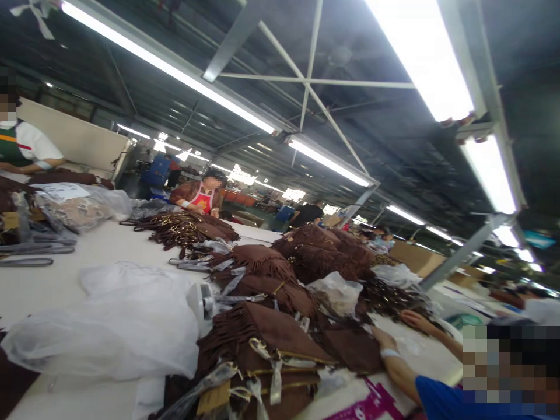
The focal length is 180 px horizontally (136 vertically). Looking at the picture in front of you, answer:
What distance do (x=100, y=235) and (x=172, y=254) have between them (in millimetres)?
349

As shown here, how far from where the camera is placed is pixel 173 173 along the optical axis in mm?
6306

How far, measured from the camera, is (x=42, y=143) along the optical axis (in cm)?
90.4

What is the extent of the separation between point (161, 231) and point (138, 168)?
8250 millimetres

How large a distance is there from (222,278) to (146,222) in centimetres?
66.3

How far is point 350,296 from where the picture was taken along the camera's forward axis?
1.009 m

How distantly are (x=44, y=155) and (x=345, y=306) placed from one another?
7.423ft

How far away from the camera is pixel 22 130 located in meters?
0.803

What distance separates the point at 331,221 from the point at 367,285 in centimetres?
110.6

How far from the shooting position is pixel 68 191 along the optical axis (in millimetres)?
632

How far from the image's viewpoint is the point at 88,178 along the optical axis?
925mm

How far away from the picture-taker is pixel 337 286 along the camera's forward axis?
1027mm

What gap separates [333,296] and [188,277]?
28.92 inches

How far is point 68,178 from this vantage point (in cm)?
87.5

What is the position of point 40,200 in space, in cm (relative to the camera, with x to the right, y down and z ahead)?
(-94.8, -5.4, 53.0)

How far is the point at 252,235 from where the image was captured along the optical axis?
1.803 m

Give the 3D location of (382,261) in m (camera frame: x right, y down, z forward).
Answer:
(0.999, 0.696, 2.126)

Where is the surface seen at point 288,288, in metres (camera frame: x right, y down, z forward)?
(0.032, 0.462, 0.833)
